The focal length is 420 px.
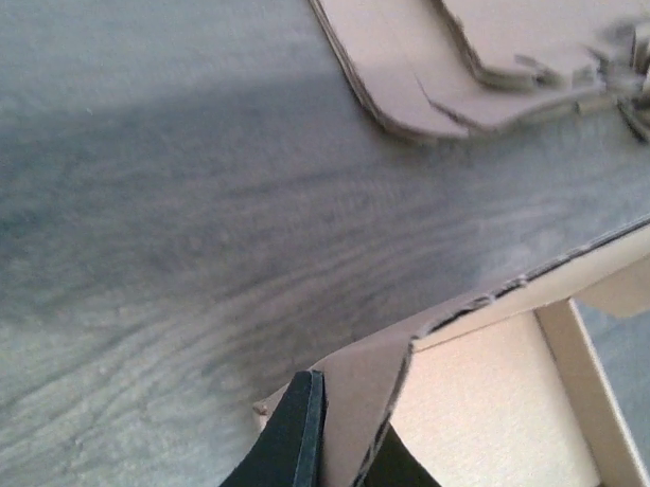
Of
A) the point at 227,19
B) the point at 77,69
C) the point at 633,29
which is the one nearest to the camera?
the point at 77,69

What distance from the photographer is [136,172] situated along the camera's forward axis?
0.902ft

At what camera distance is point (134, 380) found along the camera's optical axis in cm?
23.7

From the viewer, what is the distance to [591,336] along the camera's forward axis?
0.345 meters

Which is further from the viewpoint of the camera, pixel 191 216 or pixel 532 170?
pixel 532 170

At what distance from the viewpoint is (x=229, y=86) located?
317 mm

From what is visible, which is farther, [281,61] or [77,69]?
[281,61]

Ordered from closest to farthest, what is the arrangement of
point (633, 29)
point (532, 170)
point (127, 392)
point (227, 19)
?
point (127, 392), point (227, 19), point (532, 170), point (633, 29)

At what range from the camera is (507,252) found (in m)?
0.346

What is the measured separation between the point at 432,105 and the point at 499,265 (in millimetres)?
149

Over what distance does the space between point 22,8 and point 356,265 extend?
296mm

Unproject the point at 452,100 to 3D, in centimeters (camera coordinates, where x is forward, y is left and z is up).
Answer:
(36.7, -11.3, 12.7)

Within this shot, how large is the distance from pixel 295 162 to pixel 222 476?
0.697 feet

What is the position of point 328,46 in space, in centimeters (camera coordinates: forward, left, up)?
(35.8, -0.3, 17.1)

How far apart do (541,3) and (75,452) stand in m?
0.552

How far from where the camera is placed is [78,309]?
0.240 m

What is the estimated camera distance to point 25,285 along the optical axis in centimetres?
23.6

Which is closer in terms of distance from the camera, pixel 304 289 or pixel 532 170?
pixel 304 289

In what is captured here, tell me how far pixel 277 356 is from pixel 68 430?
0.393ft

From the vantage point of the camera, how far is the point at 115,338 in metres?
0.241

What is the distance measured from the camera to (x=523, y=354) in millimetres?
270

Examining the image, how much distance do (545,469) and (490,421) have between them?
5.0cm

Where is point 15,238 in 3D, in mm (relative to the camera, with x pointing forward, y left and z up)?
(241, 182, 3)
